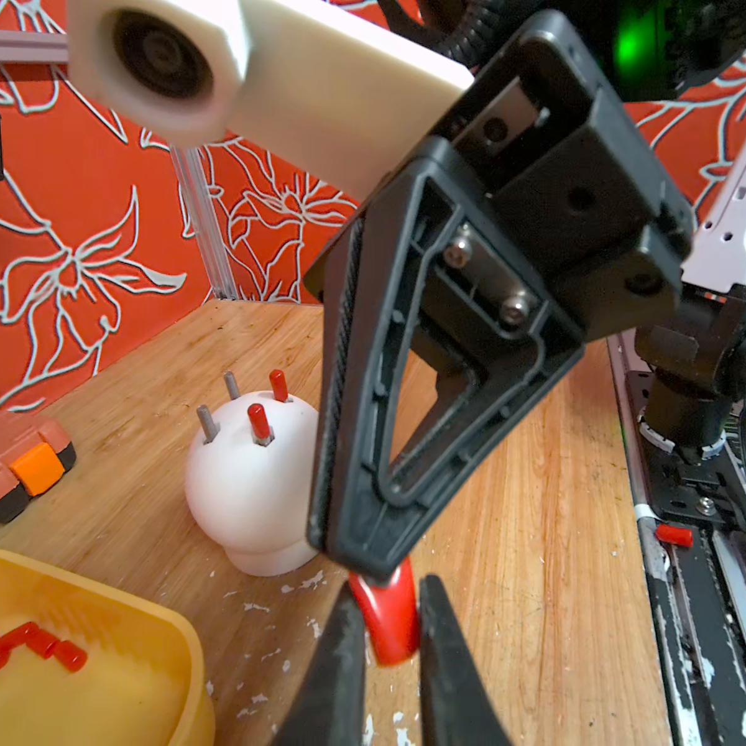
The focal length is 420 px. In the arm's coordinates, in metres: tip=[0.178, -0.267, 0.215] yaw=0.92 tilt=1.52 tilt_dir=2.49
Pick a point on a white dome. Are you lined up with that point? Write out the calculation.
White dome: at (246, 480)
Where the gripper would land if it went straight down: (388, 597)
Gap right in the picture ≈ -0.107 m
Gap up in the picture ≈ 0.149 m
Picture right, in the arm's axes = (cos(yaw), sin(yaw)) = (cos(0.92), sin(0.92)) = (0.606, 0.796)
Picture up, in the arm's axes = (-sin(yaw), cos(yaw)) = (-0.796, 0.606)
Move = gap right * picture right + gap up * picture up = -0.107 * (0.606, 0.796) + 0.149 * (-0.796, 0.606) = (-0.183, 0.005) m
New position = tip + move = (0.178, -0.267) + (-0.183, 0.005) = (-0.005, -0.262) m
Length of the move = sqrt((-0.183)^2 + 0.005^2) = 0.183 m
Lined up (within 0.02 m)? 0.183 >= 0.02, so no
